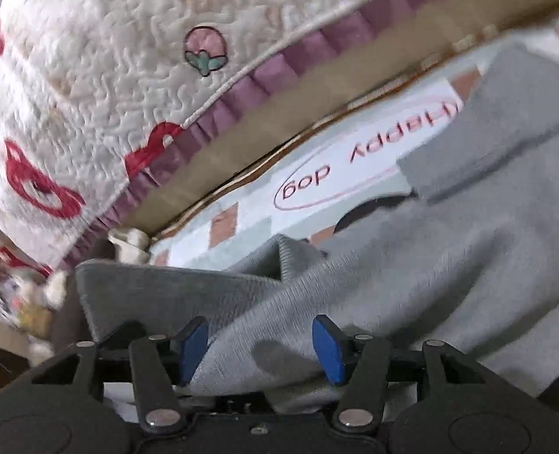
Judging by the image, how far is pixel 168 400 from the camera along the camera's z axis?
5.8 cm

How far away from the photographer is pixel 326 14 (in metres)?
0.325

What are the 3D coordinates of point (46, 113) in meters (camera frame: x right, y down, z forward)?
(-0.398, -0.207, 0.431)

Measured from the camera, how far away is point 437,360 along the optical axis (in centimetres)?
7.7

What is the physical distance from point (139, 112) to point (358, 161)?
1.090 feet

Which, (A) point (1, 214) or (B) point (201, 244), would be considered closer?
(B) point (201, 244)

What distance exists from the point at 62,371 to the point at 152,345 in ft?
0.093

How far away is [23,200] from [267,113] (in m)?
0.647

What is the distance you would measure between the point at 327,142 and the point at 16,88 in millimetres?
541

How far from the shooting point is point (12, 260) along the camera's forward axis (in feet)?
2.566

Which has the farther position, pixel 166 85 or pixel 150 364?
pixel 166 85

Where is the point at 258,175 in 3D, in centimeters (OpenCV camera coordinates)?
(-3.3, -8.3, 51.9)

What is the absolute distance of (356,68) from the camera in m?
0.392

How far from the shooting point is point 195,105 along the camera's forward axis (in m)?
0.445

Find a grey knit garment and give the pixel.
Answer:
[459, 253]

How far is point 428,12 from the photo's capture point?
1.009 feet

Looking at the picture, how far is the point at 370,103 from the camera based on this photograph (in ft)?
1.355

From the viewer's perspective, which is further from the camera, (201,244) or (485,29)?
(201,244)
